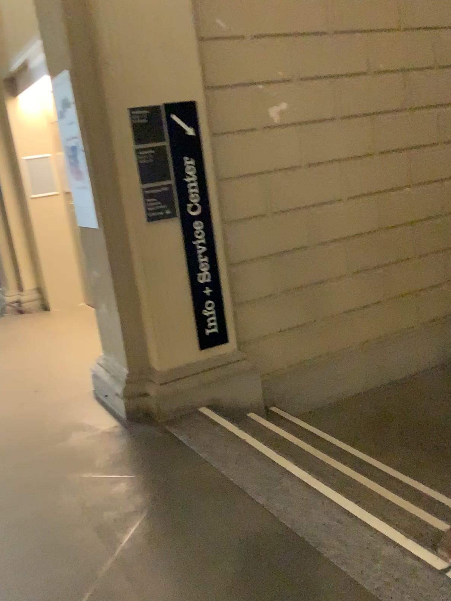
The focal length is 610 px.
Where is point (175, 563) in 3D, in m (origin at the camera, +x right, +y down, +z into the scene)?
(-0.19, 1.00, 2.32)

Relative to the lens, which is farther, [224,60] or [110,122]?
[224,60]

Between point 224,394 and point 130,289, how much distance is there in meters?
0.89

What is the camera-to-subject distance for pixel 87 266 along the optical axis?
389cm

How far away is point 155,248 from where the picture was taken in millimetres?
3591

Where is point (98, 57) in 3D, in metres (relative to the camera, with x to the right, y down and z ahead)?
(-0.70, -1.35, 3.33)

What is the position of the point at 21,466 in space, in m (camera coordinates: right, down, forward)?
(-1.10, 0.89, 3.27)

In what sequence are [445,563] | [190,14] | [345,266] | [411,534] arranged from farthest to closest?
[345,266], [190,14], [411,534], [445,563]

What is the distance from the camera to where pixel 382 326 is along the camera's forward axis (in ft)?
15.8

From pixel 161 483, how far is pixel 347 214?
8.10 ft

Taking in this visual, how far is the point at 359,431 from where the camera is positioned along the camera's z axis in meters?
3.96

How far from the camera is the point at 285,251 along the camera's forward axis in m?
4.23

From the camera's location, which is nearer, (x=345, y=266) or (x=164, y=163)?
(x=164, y=163)

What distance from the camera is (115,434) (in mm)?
3510

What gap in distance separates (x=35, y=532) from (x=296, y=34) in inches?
132

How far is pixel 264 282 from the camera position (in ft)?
13.7

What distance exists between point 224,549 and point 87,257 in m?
2.12

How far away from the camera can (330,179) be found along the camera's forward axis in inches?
171

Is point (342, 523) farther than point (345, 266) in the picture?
No

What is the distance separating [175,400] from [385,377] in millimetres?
1876

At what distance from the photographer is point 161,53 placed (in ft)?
11.2

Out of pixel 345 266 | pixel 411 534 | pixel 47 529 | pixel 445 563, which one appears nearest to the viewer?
pixel 445 563

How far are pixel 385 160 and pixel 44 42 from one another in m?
2.53
